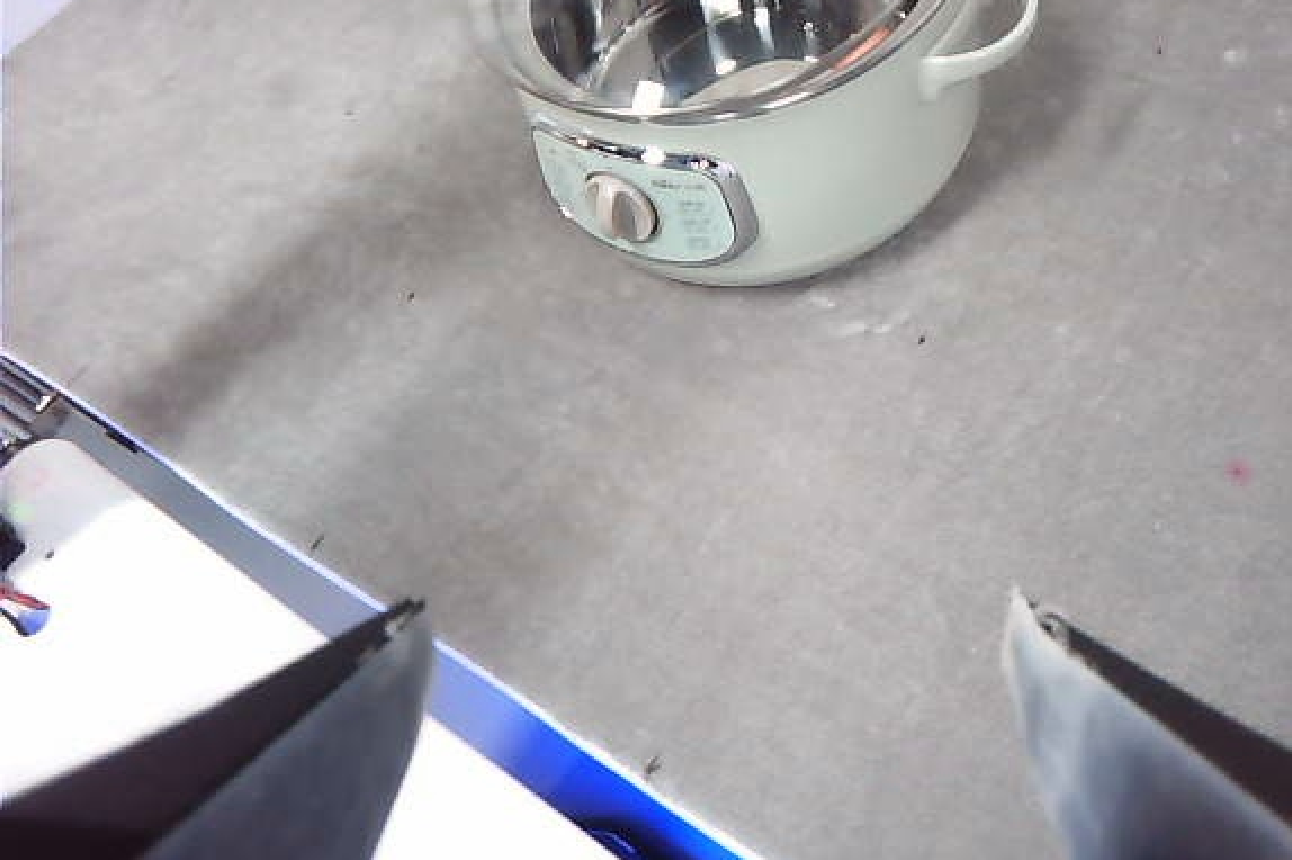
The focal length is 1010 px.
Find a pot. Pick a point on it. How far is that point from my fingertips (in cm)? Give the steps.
Where the fingertips would meet: pixel (737, 624), depth ≈ 13.4 cm
Pot: pixel (833, 187), depth ≈ 47.7 cm
Forward = object depth − fingertip depth = 47.7 − 13.4 = 34.3 cm
Right of the fingertips ≈ 4.5 cm
Down from the fingertips ≈ -13.9 cm
Straight-line distance = √(forward² + right² + down²) = √(34.3² + 4.5² + (-13.9)²) = 37.3 cm
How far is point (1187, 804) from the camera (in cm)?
9.4
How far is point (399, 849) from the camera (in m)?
0.44
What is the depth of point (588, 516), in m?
0.50
